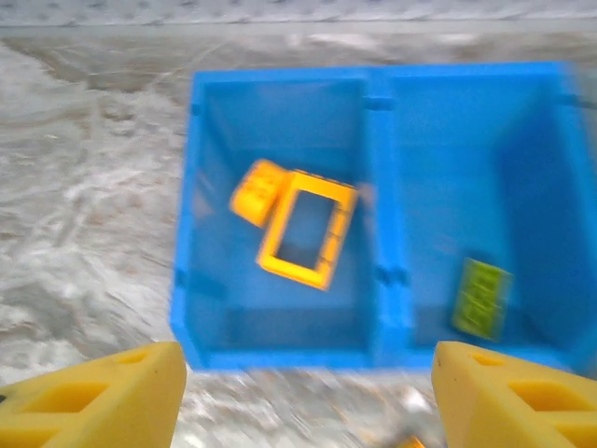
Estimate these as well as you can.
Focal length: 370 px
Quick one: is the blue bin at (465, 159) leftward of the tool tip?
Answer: no
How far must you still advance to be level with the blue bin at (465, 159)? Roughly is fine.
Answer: Roughly 31 cm ahead of the tips.
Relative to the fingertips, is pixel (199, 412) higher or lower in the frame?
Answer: In the frame, pixel (199, 412) appears lower than the fingertips.
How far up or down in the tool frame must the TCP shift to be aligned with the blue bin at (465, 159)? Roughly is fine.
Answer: Go 3 cm down.
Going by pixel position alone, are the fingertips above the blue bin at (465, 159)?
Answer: No.
